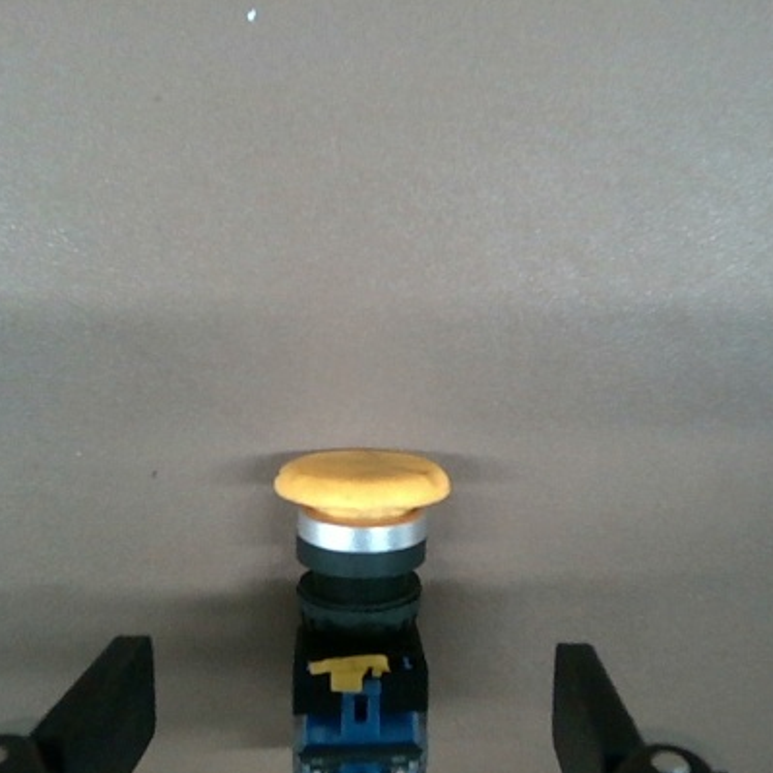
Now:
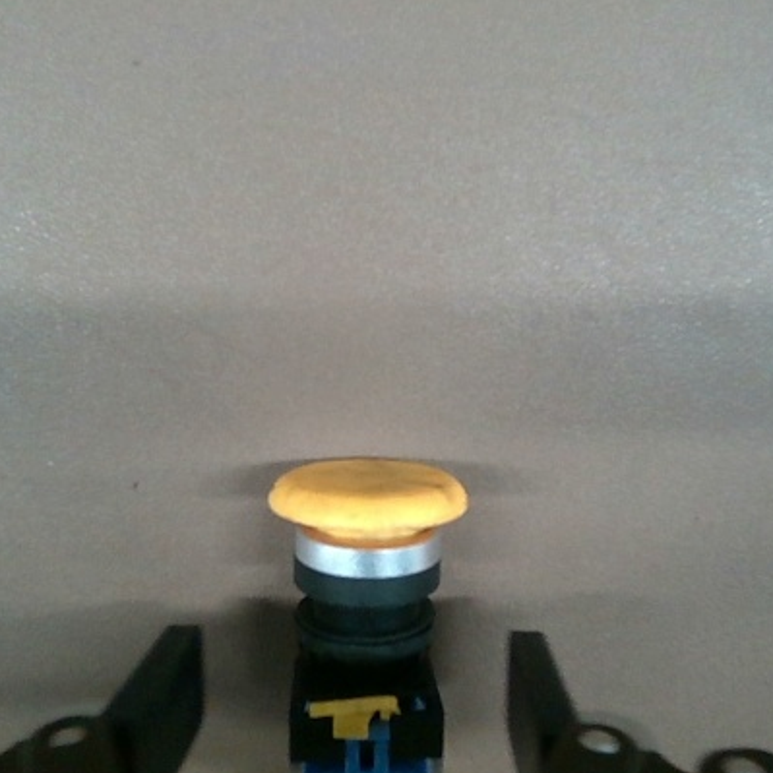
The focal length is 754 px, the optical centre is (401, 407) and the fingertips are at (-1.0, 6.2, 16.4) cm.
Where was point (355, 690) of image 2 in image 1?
[350, 650]
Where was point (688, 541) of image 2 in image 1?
[651, 525]
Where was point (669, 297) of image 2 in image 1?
[632, 305]
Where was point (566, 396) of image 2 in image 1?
[539, 394]
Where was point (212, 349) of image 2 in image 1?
[223, 352]
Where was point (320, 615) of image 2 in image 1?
[320, 585]
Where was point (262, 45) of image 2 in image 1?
[269, 82]
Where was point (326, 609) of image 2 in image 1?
[325, 580]
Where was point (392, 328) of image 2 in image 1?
[383, 333]
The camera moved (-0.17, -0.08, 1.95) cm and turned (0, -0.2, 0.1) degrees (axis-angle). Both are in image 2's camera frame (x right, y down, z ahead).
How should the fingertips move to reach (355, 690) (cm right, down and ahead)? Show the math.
Match in image 1: (350, 650)
Lens distortion: small
Without the rotation = (350, 650) rotated by (0, 0.2, -0.1) degrees = (353, 650)
Parallax in y = 650 − 690 = -40 px
Pixels from centre = 650 − 407 = 243 px
Depth = (focal length × move down − pixels from centre × move ahead) / parallax = (754 × (-0.08) − 243 × 1.95) / (-40) = (-60.32 − 473.85) / (-40) = -534.17 / (-40) = 13.4 cm
Right of the camera = (x − centre x) × depth / focal length = (355 − 401) × 13.4 / 754 = -0.8 cm
Down from the camera = (y − centre y) × depth / focal length = (690 − 407) × 13.4 / 754 = 5.0 cm
From the fingertips = (right, down, depth) − fingertips = (-0.8, 5.0, 13.4) − (-1.0, 6.2, 16.4) = (0.2, -1.2, -3.0) cm
Between the fingers? maybe
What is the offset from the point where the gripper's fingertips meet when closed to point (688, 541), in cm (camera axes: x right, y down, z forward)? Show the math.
Match in image 1: (651, 525)
Lens distortion: small
Without the rotation = (651, 525) rotated by (0, 0.2, -0.1) degrees = (654, 525)
Parallax in x = 654 − 688 = -34 px
Pixels from centre = 654 − 401 = 253 px
Depth = (focal length × move right − pixels from centre × move ahead) / parallax = (754 × (-0.17) − 253 × 1.95) / (-34) = (-128.18 − 493.35) / (-34) = -621.53 / (-34) = 18.3 cm
Right of the camera = (x − centre x) × depth / focal length = (688 − 401) × 18.3 / 754 = 7.0 cm
Down from the camera = (y − centre y) × depth / focal length = (541 − 407) × 18.3 / 754 = 3.3 cm
From the fingertips = (right, down, depth) − fingertips = (7.0, 3.3, 18.3) − (-1.0, 6.2, 16.4) = (8.0, -2.9, 1.9) cm
Between the fingers? no
